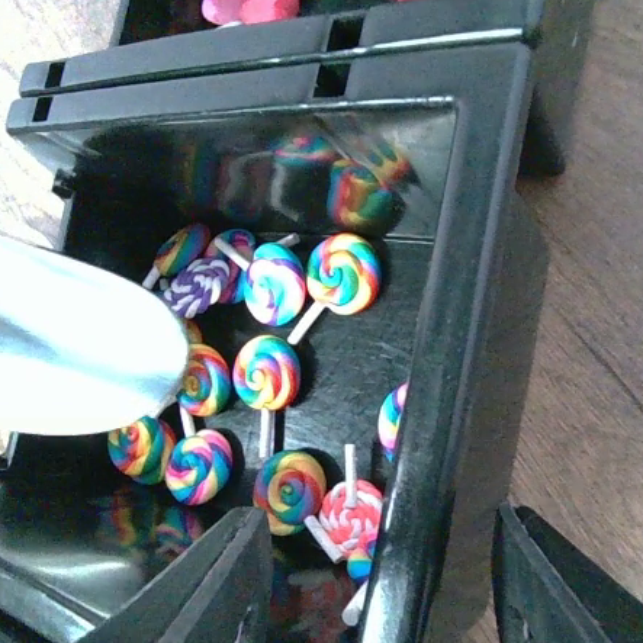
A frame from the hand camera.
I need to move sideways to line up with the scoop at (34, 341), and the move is 9.7 centimetres left.
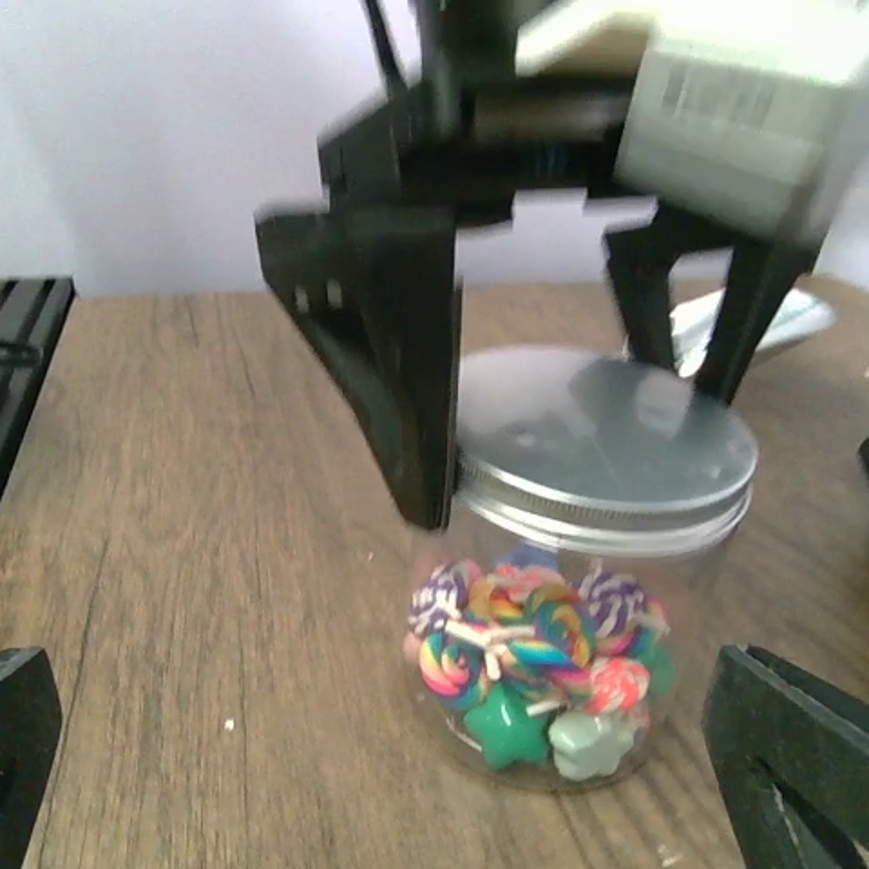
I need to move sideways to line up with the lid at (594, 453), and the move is 5.2 centimetres right.
